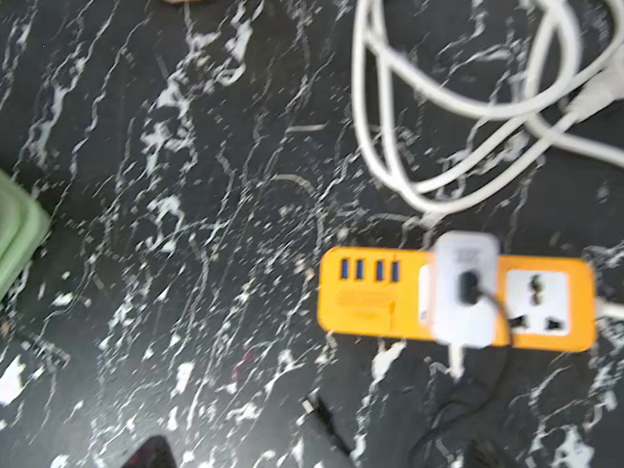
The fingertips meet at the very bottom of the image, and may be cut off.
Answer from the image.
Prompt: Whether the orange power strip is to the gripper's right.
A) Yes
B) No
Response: A) Yes

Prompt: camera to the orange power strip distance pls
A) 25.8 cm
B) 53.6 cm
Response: A) 25.8 cm

